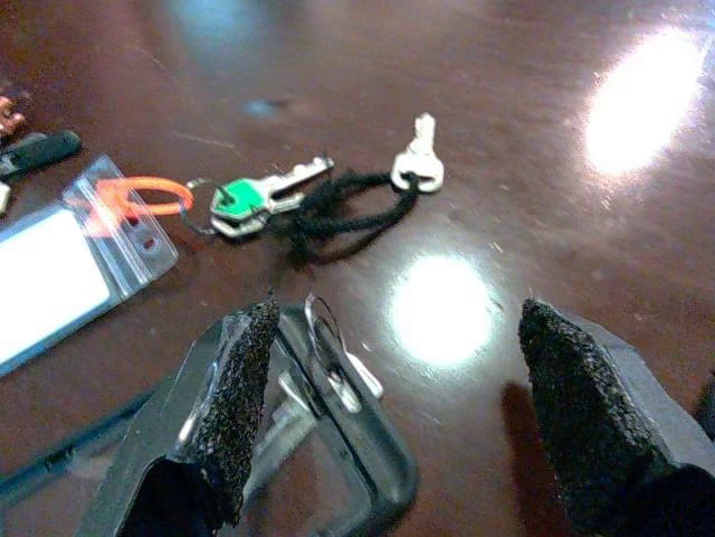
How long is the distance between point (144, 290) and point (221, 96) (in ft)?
0.39

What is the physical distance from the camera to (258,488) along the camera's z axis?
111mm

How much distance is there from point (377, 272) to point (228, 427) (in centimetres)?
8.6

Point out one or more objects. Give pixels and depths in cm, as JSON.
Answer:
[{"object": "silver key", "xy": [279, 184], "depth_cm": 17.9}]

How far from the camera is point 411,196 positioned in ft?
0.56

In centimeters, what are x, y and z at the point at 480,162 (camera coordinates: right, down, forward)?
(4.9, -4.0, 18.2)

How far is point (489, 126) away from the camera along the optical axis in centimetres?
19.5

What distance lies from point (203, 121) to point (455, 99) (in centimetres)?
12.1

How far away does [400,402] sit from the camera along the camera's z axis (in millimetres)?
124

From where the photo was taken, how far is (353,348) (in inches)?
5.36

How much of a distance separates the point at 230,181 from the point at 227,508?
139 mm

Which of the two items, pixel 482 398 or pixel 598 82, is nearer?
pixel 482 398

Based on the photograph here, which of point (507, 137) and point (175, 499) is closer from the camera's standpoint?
point (175, 499)

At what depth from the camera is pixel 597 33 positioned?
0.24 metres

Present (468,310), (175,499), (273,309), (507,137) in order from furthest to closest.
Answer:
(507,137) → (468,310) → (273,309) → (175,499)

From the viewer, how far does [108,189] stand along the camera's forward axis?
18.7cm

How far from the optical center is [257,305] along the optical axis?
0.332 feet

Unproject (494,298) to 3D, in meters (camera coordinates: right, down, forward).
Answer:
(0.043, 0.011, 0.143)
